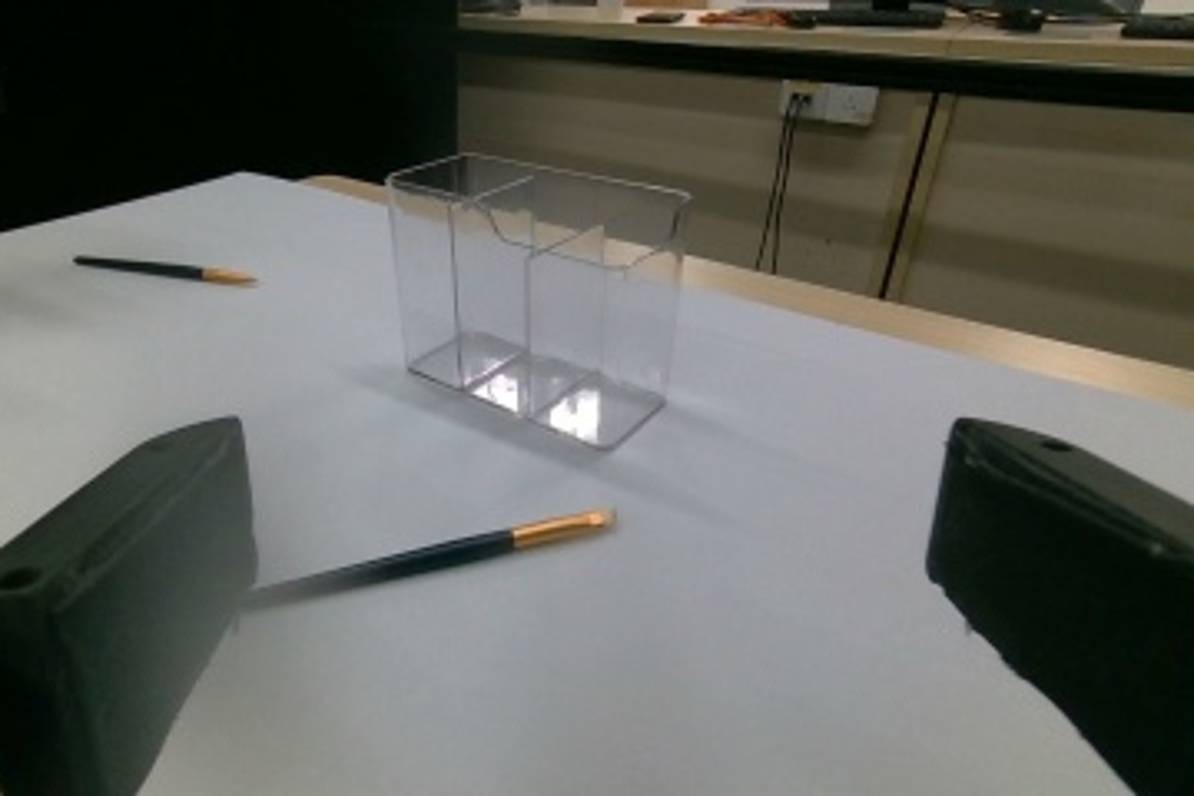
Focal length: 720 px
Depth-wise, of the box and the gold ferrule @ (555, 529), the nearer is the gold ferrule.
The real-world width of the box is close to 133 mm.
